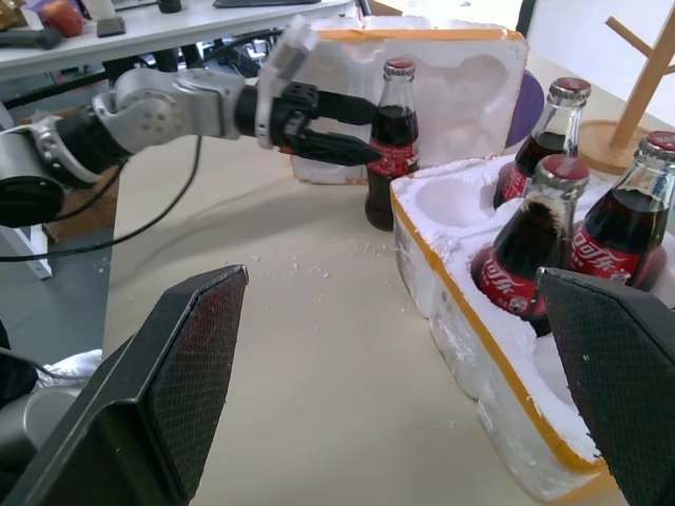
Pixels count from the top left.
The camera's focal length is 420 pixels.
<question>What's the z-distance of the point at <188, 222> from the camera, in cm? A rough figure will do. Say it as you would aloud.</question>
<answer>fifty centimetres</answer>
<question>Which of these is closer to the viewer: the point at <309, 101> or the point at <413, 226>?</question>
<answer>the point at <413, 226></answer>
<question>Camera-wise, the point at <545, 452> or the point at <629, 410>, which is closer?</question>
<answer>the point at <629, 410></answer>
<question>How far apart, point to point, are the point at <413, 226> and the point at <265, 183>, in cm? A rough figure will do. Say it as you would aloud.</question>
<answer>twenty-eight centimetres</answer>
